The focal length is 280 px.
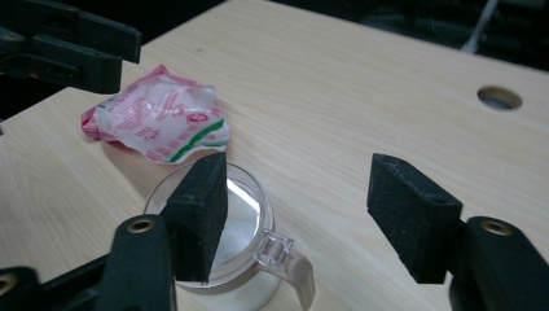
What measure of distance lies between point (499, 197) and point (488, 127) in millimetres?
100

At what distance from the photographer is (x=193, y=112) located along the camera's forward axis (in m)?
0.33

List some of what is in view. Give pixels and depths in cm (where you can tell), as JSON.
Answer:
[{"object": "packet", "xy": [156, 117], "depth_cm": 33.2}, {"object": "mug", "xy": [225, 233]}]

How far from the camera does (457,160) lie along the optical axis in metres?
0.30

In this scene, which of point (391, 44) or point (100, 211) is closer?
point (100, 211)

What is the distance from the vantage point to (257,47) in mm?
487

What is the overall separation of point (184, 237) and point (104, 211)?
282 millimetres

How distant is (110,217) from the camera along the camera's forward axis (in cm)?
29.7

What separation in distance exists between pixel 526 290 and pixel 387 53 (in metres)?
0.46

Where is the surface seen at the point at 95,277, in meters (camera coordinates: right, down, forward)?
(-0.040, 0.028, 0.063)

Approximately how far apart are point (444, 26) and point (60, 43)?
1889 millimetres

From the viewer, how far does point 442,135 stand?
1.076ft

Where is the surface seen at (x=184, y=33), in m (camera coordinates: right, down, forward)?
(-0.174, -0.238, 0.547)

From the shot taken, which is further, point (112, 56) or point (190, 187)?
point (112, 56)

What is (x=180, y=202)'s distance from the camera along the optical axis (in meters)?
0.07

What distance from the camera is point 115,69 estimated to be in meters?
0.17

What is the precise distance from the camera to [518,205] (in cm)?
26.5

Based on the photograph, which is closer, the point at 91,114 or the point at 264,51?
the point at 91,114
